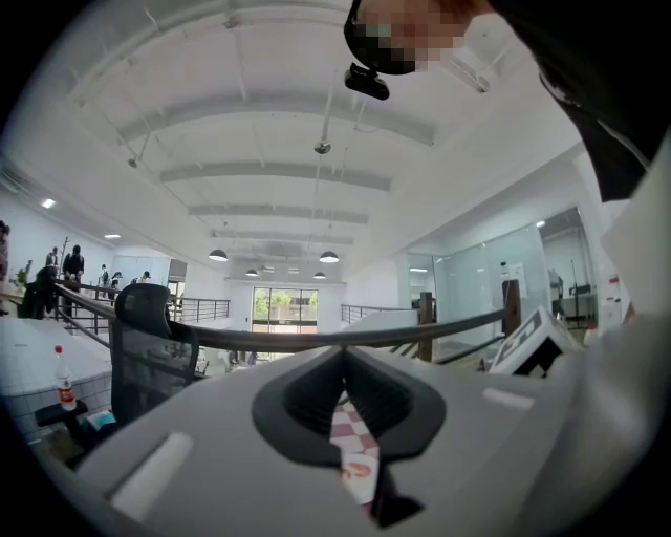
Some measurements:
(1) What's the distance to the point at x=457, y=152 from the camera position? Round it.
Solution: 1.6 m.
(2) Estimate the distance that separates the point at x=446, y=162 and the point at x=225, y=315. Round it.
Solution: 7.8 m.
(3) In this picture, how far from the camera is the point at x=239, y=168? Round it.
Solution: 2.5 m.
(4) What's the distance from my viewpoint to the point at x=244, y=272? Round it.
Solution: 5.7 m.
